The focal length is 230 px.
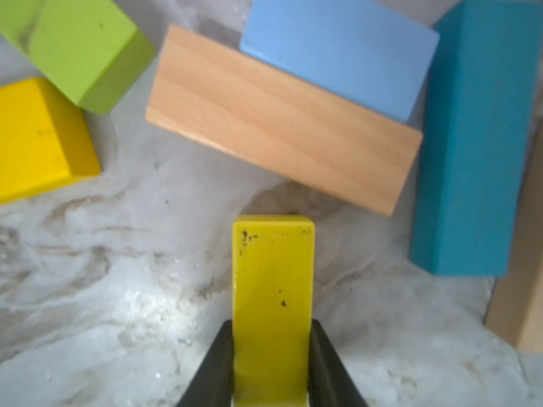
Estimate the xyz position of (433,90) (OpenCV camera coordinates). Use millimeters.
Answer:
(62, -40, 87)

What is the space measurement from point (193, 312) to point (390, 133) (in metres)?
0.100

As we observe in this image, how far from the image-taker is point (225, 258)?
0.308 ft

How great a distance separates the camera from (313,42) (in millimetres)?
72

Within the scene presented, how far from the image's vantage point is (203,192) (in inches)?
3.54

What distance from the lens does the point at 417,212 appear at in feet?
0.306

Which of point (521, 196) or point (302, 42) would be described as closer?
point (302, 42)

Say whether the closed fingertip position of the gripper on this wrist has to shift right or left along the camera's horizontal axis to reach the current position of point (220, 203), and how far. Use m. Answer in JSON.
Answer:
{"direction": "left", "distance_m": 0.021}

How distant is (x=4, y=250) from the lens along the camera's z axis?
8.9 cm

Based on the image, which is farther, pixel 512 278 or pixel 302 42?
pixel 512 278

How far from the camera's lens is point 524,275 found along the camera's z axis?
0.301 feet

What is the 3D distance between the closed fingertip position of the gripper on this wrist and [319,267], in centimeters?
3.2

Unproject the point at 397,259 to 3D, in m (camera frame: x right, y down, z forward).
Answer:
(0.054, 0.022, 0.097)

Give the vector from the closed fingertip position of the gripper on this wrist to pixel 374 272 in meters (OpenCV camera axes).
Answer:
(0.043, -0.023, 0.002)

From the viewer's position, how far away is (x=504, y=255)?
0.085m

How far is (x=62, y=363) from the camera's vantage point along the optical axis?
9.6 centimetres

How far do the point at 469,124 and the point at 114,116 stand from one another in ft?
0.415

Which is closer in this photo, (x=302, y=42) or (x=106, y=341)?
(x=302, y=42)

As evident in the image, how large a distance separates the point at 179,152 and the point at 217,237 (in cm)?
3.4

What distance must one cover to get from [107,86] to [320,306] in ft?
0.360

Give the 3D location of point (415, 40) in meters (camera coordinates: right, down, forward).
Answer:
(0.046, -0.049, 0.073)

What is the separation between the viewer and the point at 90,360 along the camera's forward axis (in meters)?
0.096

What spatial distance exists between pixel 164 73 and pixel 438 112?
0.316ft

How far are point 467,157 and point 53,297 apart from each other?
0.165 m

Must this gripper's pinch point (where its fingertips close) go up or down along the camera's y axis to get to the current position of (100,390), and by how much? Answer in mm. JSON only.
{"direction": "down", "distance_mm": 25}
